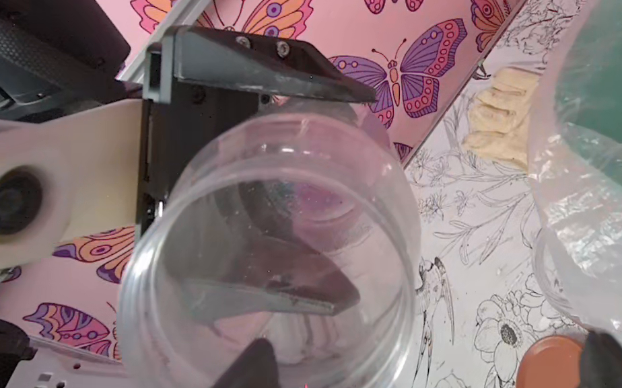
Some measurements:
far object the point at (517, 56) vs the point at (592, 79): point at (517, 56)
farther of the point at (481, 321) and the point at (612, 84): point at (481, 321)
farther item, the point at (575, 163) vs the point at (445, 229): point at (445, 229)
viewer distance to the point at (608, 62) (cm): 19.9
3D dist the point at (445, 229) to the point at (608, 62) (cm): 42.6
